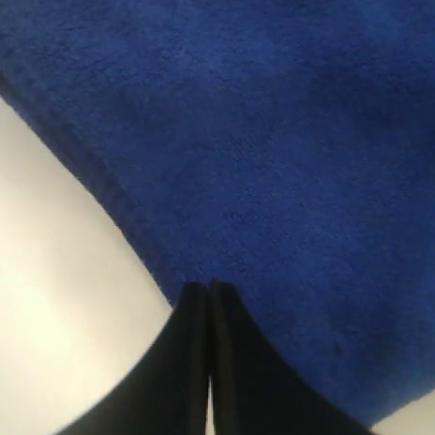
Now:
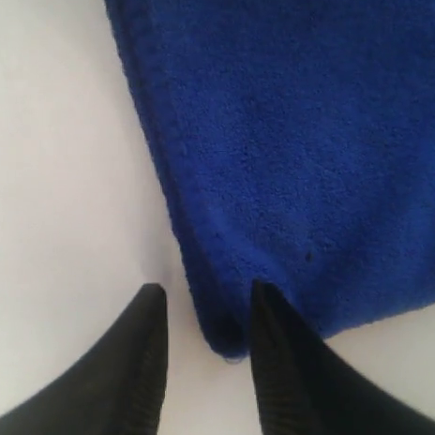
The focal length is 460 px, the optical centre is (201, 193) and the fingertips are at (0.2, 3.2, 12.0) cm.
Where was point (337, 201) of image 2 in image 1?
[347, 283]
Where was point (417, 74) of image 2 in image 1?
[388, 144]
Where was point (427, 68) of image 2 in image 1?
[395, 136]
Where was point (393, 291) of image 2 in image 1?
out of view
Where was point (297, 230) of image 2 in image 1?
[315, 323]
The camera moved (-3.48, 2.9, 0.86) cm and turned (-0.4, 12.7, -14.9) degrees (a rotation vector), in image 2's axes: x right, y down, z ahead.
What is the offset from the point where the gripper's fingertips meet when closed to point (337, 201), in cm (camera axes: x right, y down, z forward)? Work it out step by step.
Match in image 1: (347, 283)
Lens distortion: small
Without the rotation = (347, 283) rotated by (0.4, -12.7, 14.9) degrees = (215, 297)
Shift in x = 215 - 337 = -122 px
Pixels from centre = 215 - 201 = 14 px
Depth = (focal length * move right - pixels from centre * move ahead) / shift = (460 * (-3.48) - 14 * 0.86) / (-122) = (-1600.8 - 12.04) / (-122) = -1612.84 / (-122) = 13.2 cm
Right of the camera = (x - centre x) * depth / focal length = (337 - 201) * 13.2 / 460 = 3.9 cm
Down from the camera = (y - centre y) * depth / focal length = (201 - 193) * 13.2 / 460 = 0.2 cm
Offset = (right, down, depth) - fingertips = (3.9, 0.2, 13.2) - (0.2, 3.2, 12.0) = (3.7, -3.0, 1.2) cm
Would the fingertips close on that exact spot? no
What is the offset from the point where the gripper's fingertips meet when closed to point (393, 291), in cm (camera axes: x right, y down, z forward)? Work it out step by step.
Match in image 1: out of view, so can't triangulate
Depth by eye: about 13.7 cm
Right of the camera = (x - centre x) * depth / focal length = (393 - 201) * 13.7 / 460 = 5.7 cm
Down from the camera = (y - centre y) * depth / focal length = (291 - 193) * 13.7 / 460 = 2.9 cm
Offset = (right, down, depth) - fingertips = (5.7, 2.9, 13.7) - (0.2, 3.2, 12.0) = (5.5, -0.3, 1.7) cm
Would the fingertips close on that exact spot? no
